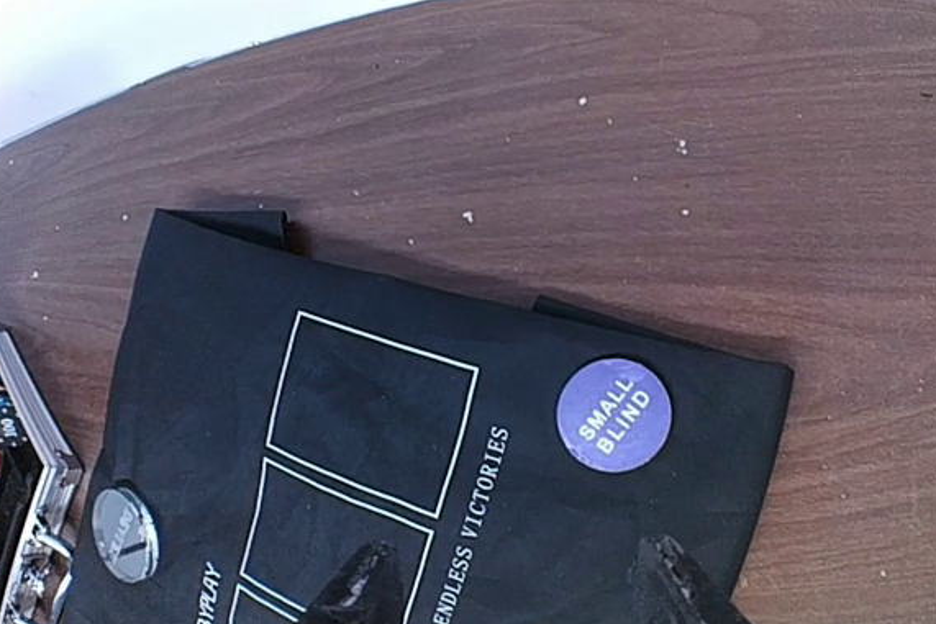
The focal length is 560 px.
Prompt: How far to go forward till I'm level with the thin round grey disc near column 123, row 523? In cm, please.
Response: About 11.2cm

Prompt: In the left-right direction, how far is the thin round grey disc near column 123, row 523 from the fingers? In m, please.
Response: Left by 0.233m

